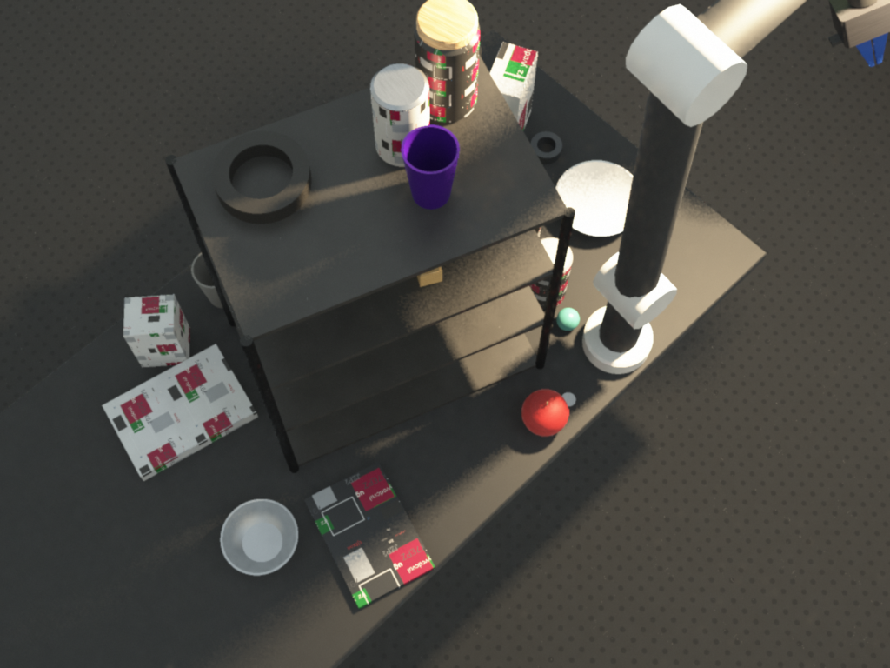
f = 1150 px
lens-to-box at (156,330) distance (m)	1.68
dist the cup at (430,156) to the bowl at (259,537) (m)	0.65
closer to viewer the cup at (430,156) vs the bowl at (259,537)	cup
